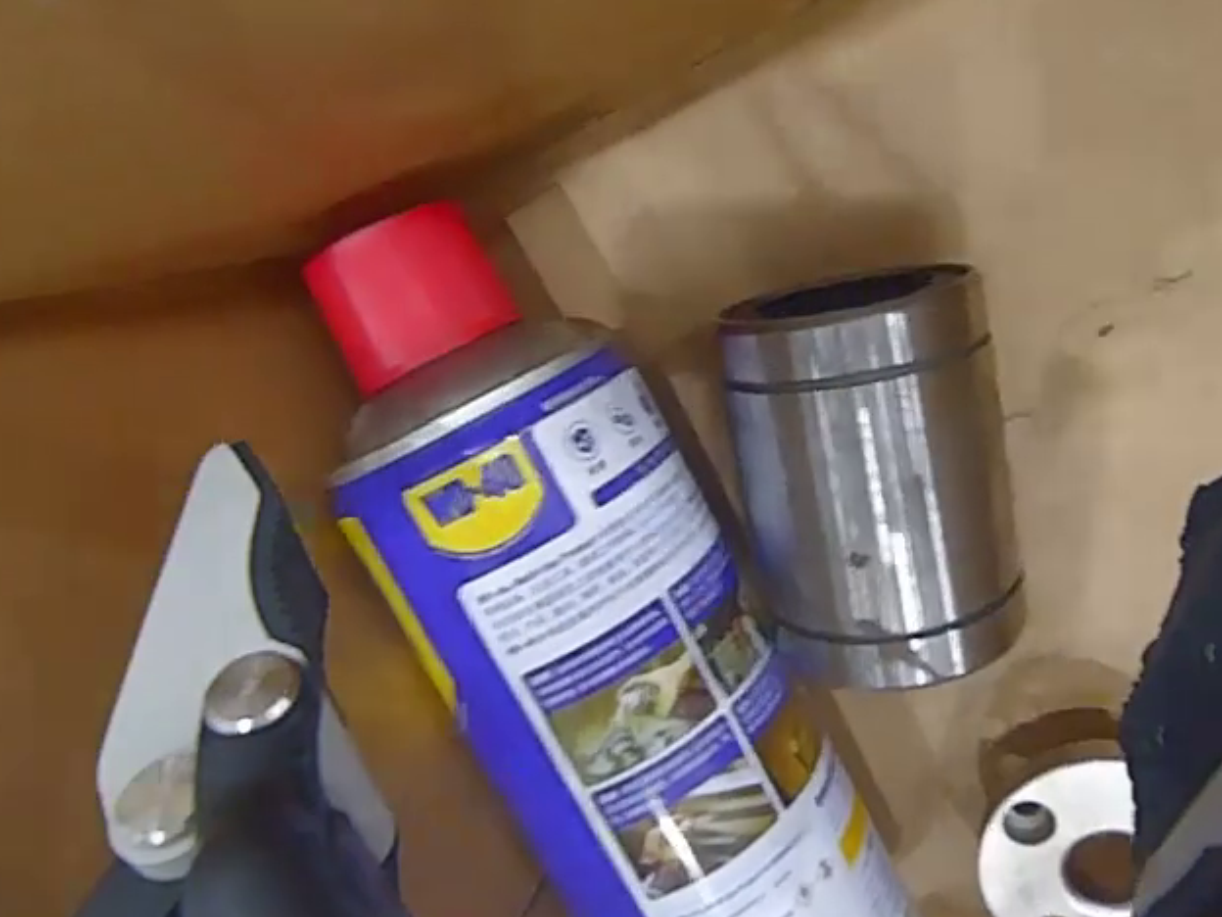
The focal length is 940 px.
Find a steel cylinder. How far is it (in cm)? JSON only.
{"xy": [870, 477], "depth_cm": 15.7}
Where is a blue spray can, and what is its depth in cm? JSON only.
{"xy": [604, 596], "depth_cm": 16.3}
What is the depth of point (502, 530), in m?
0.158
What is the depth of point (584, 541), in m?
0.161
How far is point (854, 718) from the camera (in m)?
0.228
